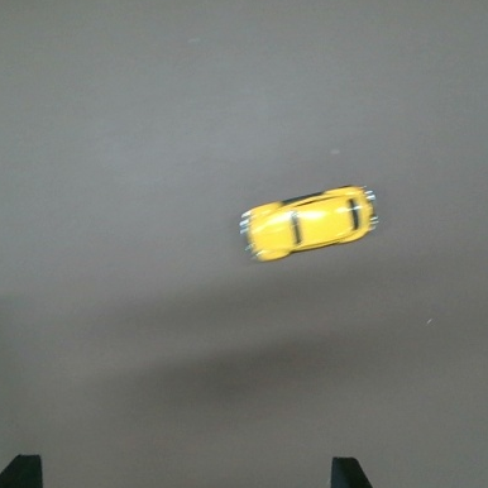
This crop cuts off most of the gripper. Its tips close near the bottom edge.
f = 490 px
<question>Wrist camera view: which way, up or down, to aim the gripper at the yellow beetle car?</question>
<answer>Up</answer>
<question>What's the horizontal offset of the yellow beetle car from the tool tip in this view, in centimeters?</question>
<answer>Right by 5.9 cm</answer>
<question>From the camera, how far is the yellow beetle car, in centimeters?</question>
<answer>40.4 cm</answer>
